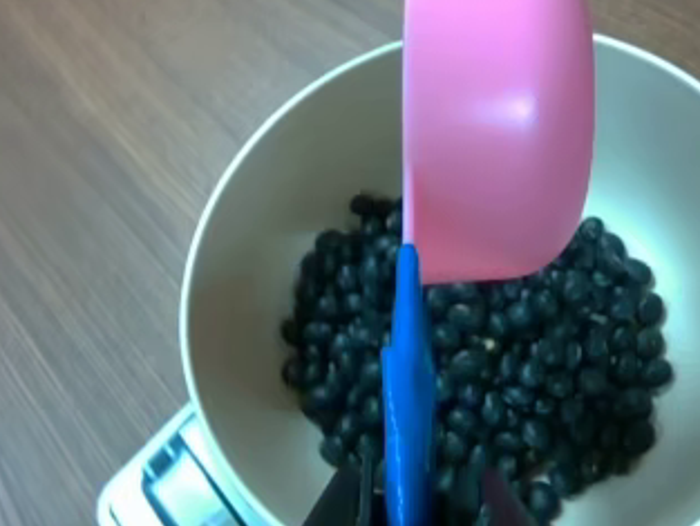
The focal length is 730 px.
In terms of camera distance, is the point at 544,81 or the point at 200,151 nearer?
the point at 544,81

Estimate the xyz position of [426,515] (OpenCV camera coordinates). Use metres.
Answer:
(0.009, 0.028, 0.081)

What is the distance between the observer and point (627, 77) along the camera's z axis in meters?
0.211

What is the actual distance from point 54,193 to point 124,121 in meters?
0.051

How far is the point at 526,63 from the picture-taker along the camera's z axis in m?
0.127

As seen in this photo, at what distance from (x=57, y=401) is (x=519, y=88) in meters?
0.271

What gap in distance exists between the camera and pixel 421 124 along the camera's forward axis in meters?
0.129

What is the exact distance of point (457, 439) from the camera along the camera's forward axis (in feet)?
0.718

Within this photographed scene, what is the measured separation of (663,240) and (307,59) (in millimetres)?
218

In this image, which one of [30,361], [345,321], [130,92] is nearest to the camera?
[345,321]

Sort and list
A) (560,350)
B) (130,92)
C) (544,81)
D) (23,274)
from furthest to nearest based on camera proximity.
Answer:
(130,92) > (23,274) > (560,350) > (544,81)

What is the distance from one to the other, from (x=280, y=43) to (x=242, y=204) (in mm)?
188

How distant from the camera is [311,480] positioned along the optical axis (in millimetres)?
211

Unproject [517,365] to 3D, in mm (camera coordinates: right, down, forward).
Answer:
(52, 32, 221)

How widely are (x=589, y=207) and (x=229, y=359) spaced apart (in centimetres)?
13.3

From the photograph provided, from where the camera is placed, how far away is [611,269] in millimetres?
234

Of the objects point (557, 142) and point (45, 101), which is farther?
point (45, 101)

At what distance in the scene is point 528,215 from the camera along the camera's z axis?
0.443ft

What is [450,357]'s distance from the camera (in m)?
0.223

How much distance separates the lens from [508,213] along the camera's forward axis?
0.135m

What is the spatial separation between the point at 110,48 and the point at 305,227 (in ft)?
0.776

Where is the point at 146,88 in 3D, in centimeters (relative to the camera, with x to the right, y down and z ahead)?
(-10.9, -9.5, 40.2)
